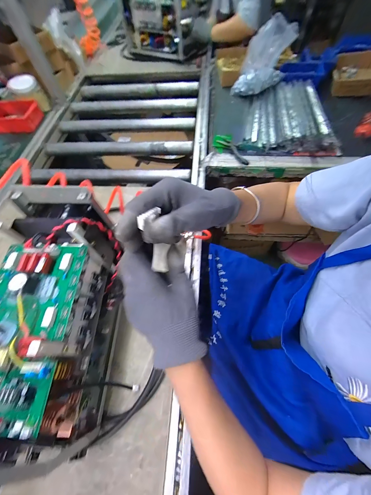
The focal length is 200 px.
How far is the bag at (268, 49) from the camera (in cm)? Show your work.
Edge pixels: (280, 12), (248, 96)
True span ≈ 31.8 cm
Apparent span = sqrt((280 - 248)^2 + (96 - 12)^2) = 90 px
Distance = focal length * true span / apparent span = 200 * 31.8 / 90 = 70.7 cm
